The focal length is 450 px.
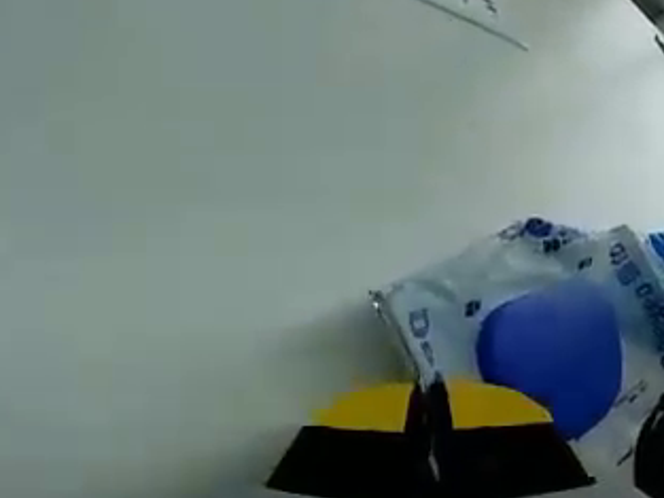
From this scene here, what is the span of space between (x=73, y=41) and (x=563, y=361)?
0.228m

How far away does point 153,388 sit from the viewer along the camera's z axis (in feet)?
0.370

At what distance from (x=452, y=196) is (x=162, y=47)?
0.465 feet

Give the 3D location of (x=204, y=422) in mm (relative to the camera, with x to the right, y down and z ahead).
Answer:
(-37, 49, 116)

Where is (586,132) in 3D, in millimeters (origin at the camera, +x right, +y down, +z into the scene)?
(207, -93, 313)

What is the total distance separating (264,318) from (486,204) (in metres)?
0.129

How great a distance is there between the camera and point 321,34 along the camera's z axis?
195 mm

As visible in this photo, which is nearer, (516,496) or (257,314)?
(516,496)

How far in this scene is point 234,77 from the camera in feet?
0.532

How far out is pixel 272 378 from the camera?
130mm

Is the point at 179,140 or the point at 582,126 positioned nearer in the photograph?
the point at 179,140

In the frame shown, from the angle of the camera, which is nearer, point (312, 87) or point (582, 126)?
point (312, 87)

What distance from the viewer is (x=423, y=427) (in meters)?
0.104

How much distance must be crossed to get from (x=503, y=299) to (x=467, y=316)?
0.079ft

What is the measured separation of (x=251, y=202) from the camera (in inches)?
5.84

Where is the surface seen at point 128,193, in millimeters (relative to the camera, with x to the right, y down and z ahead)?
(-64, -15, 128)

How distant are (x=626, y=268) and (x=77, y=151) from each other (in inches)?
10.04

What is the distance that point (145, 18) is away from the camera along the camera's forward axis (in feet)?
0.490

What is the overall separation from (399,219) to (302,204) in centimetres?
4.3

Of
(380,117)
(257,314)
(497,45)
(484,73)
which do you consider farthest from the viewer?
(497,45)

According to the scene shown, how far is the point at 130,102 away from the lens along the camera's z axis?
13.7 cm

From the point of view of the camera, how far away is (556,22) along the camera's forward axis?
0.396 metres

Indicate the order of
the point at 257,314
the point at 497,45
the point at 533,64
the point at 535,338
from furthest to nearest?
1. the point at 533,64
2. the point at 497,45
3. the point at 535,338
4. the point at 257,314
